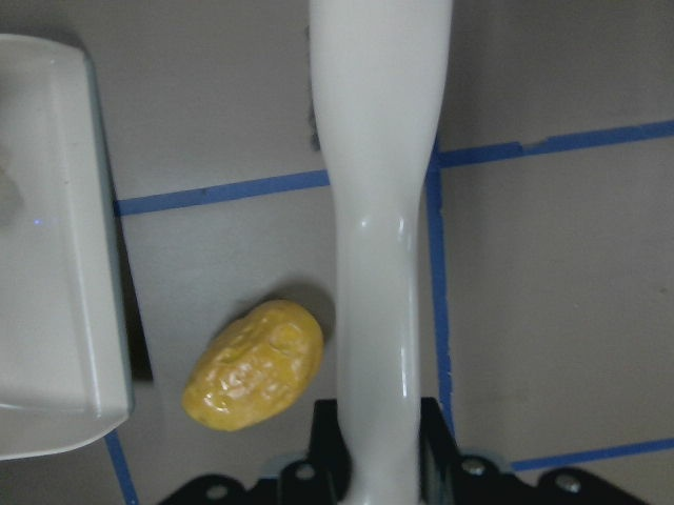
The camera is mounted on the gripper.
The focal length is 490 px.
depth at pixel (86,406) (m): 0.329
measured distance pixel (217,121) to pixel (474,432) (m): 0.276
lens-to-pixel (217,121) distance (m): 0.281
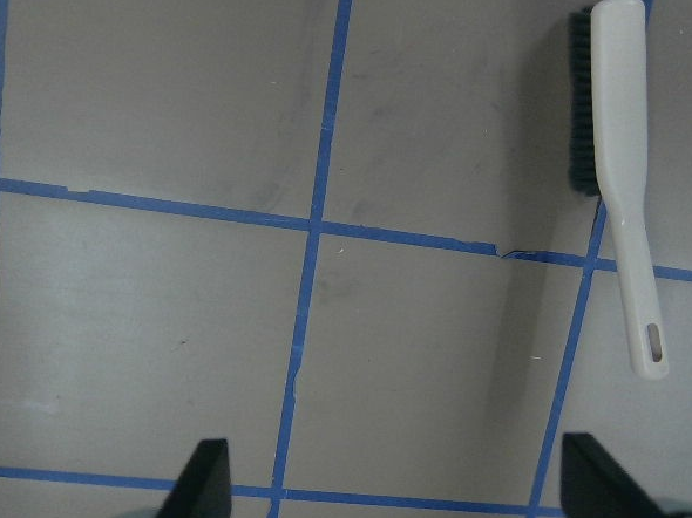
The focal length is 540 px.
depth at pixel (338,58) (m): 0.412
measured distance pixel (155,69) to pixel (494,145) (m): 0.269
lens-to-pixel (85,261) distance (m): 0.428
